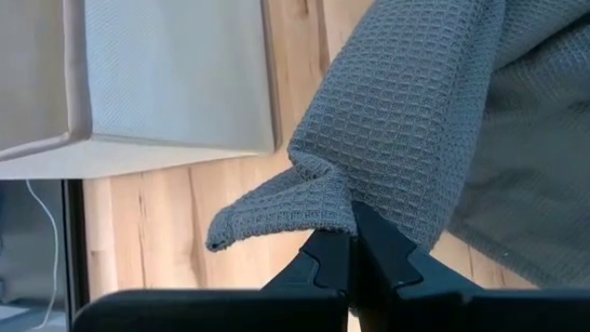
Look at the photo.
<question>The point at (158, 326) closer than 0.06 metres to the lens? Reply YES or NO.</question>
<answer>YES</answer>
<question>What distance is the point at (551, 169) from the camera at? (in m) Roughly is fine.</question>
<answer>0.24 metres</answer>
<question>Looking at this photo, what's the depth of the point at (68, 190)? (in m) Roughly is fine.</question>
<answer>0.47 metres</answer>
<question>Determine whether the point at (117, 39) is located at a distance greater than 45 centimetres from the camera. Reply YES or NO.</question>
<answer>NO</answer>
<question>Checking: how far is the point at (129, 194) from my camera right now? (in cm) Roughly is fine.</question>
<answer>44 centimetres</answer>
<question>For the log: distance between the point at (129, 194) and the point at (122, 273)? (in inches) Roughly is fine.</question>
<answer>4 inches</answer>
